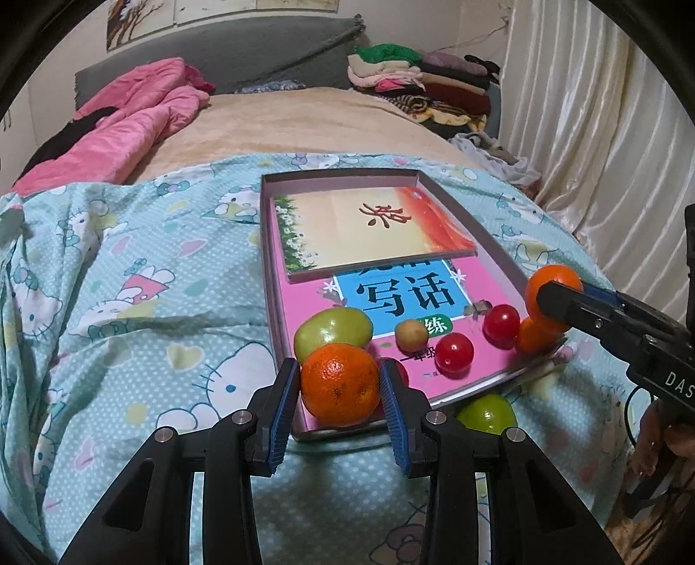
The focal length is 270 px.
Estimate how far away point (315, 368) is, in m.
0.113
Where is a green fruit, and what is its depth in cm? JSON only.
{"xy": [332, 330], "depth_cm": 15.5}
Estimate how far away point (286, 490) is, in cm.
11.6
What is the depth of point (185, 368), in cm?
16.7
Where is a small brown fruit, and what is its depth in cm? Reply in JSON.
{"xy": [412, 335], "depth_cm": 17.9}
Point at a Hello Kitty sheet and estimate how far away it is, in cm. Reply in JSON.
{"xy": [130, 283], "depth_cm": 19.8}
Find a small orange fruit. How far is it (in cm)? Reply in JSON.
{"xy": [532, 335], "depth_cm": 16.9}
